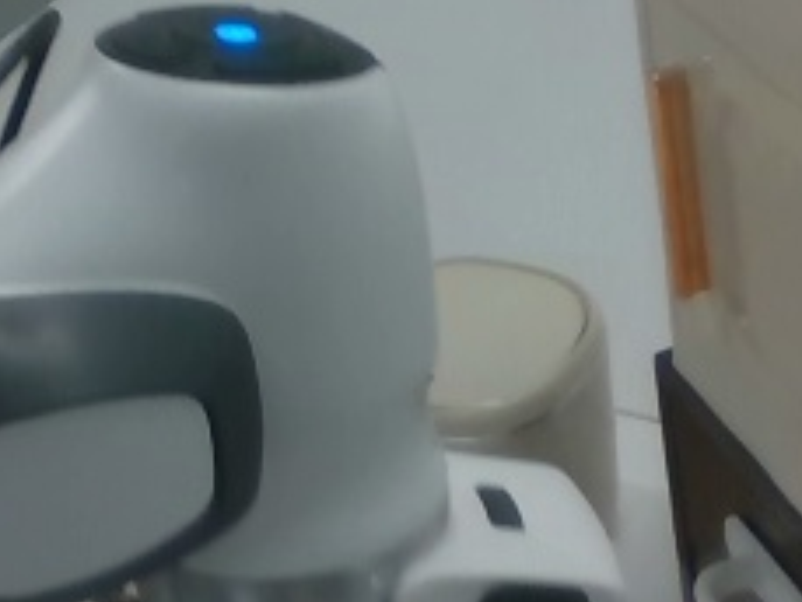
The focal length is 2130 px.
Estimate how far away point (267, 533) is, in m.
0.531
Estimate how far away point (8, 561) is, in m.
0.483
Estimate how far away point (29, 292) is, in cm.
48.2
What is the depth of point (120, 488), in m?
0.485
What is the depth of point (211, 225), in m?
0.492
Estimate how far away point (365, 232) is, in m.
0.506
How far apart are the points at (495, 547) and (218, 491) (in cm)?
9.8
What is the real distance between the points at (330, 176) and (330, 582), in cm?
10.8
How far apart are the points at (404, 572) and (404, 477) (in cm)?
2.5
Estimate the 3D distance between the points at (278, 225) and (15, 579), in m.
0.102
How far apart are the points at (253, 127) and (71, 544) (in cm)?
10.4
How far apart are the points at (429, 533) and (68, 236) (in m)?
0.134
